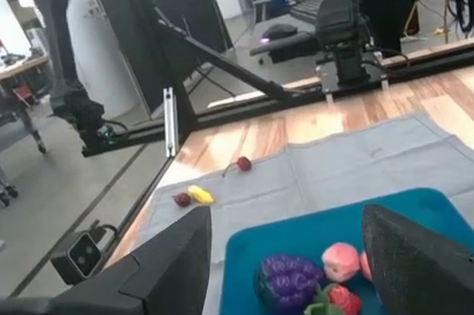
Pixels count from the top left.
- For a two-finger grasp, how wide is the pink fruit at <341, 259>? Report lengths in mm.
- 31 mm
- Need depth of the pink fruit at <341, 259> from the camera. Report lengths in mm.
- 307 mm
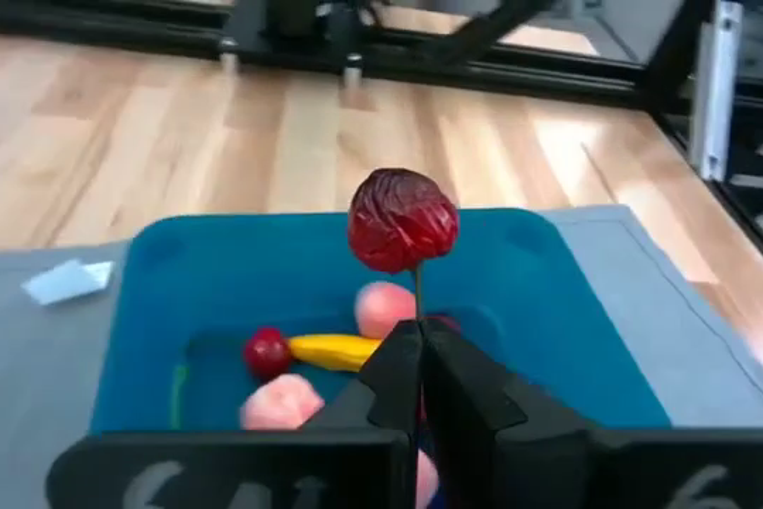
- For a two-finger grasp, how wide is the small pale scrap at <68, 284>? Report lengths in mm.
- 19 mm
- Need depth of the small pale scrap at <68, 284> from the camera. Report lengths in mm.
- 231 mm
